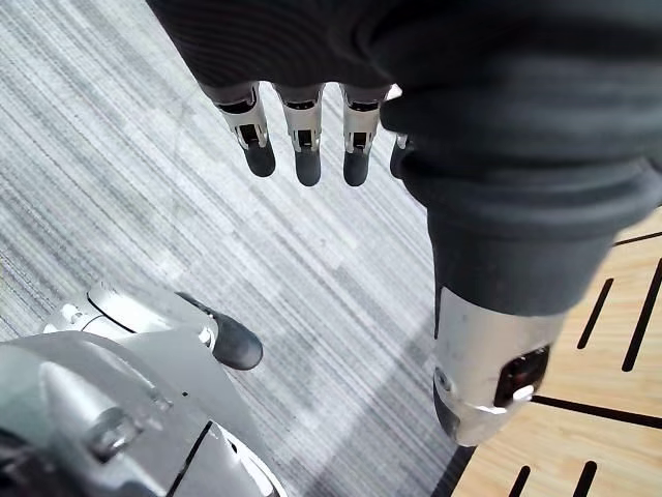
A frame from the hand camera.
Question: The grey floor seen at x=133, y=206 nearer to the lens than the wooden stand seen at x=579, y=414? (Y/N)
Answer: N

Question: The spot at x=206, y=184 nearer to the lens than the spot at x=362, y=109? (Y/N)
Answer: N

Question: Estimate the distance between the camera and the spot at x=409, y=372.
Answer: About 63.6 cm from the camera.

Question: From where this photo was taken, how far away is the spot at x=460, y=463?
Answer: The camera is 61.8 cm from the spot at x=460, y=463.

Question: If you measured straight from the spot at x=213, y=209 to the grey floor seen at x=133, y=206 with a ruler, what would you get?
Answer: They're about 13.0 cm apart.

